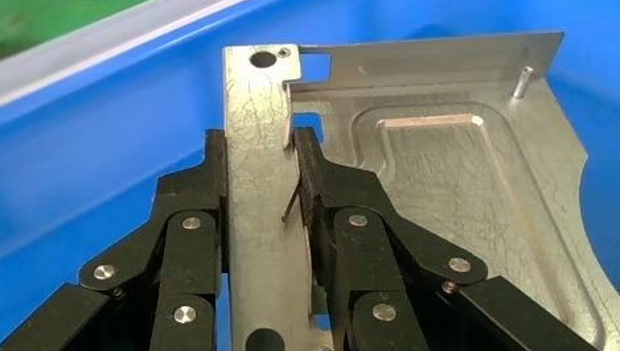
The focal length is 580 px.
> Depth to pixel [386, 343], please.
3.7 inches.
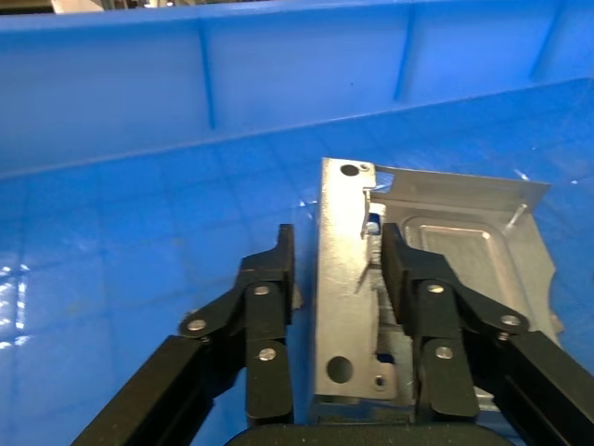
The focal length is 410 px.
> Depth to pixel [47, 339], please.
7.7 inches.
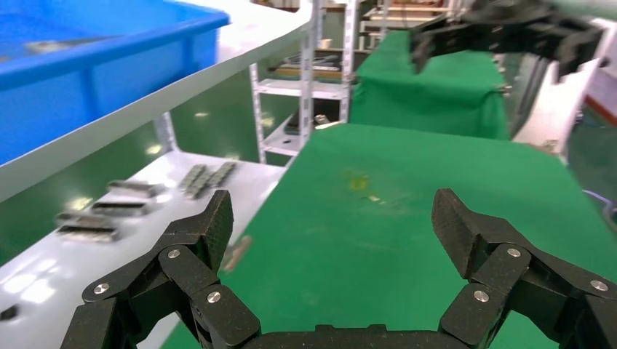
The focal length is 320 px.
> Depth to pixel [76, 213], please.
26.8 inches.
